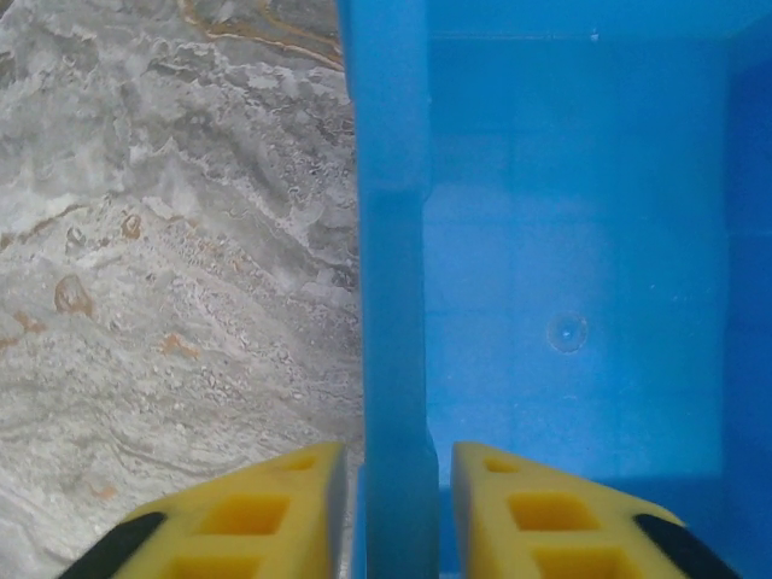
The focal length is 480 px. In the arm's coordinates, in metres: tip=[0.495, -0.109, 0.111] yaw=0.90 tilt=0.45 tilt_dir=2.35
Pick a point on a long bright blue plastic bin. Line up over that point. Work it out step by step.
Long bright blue plastic bin: pixel (563, 156)
Where the gripper would land: (398, 468)
Offset right in the image ≈ 0.067 m
Offset up in the image ≈ 0.085 m
Image right, in the arm's axes = (cos(yaw), sin(yaw)) = (cos(0.90), sin(0.90)) = (0.622, 0.783)
Image up, in the arm's axes = (-sin(yaw), cos(yaw)) = (-0.783, 0.622)
Move = offset right · image right + offset up · image up = 0.067 · (0.622, 0.783) + 0.085 · (-0.783, 0.622) = (-0.025, 0.105) m
Target = tip + move = (0.495, -0.109) + (-0.025, 0.105) = (0.470, -0.004) m
Length of the move = √((-0.025)² + 0.105²) = 0.108 m
Lined up already (within 0.02 m)? 0.108 ≥ 0.02, so no
